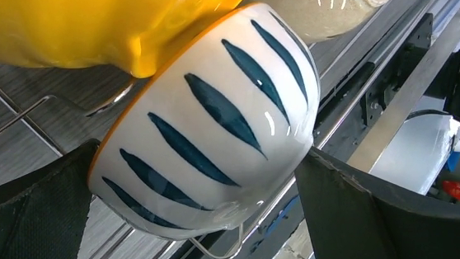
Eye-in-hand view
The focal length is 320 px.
1. With the rack at (107, 251) as the goal, is the required motion of the striped bowl at (215, 133) to the left or to the right in the image?
left
2. So to get the striped bowl at (215, 133) to the rack at (107, 251), are we moving it closer to the camera or farther from the camera?
farther
3. If someone slid the striped bowl at (215, 133) over to the rack at (107, 251), would it travel up or down in the frame?
down
